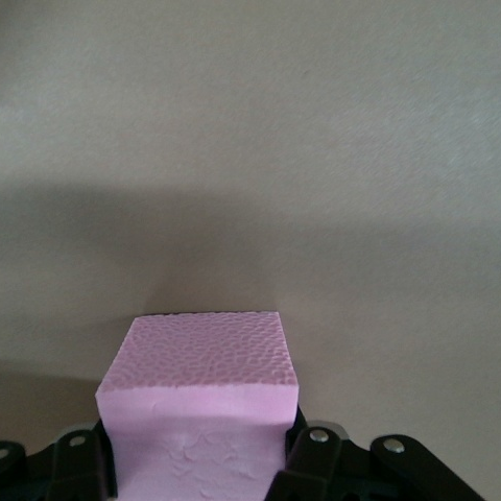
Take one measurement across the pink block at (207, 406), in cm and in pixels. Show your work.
True span ~ 5.5 cm
Endpoints: (98, 406), (295, 406)
Span in pixels = 295 - 98 = 197 px
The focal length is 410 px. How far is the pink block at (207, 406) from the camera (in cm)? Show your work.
Depth = focal length * true span / span in pixels = 410 * 5.5 / 197 = 11.4 cm
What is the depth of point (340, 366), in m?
0.176
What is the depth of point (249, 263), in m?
0.168
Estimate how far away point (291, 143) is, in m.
0.159
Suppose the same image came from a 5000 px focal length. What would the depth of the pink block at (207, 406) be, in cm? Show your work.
Depth = focal length * true span / span in pixels = 5000 * 5.5 / 197 = 139.6 cm
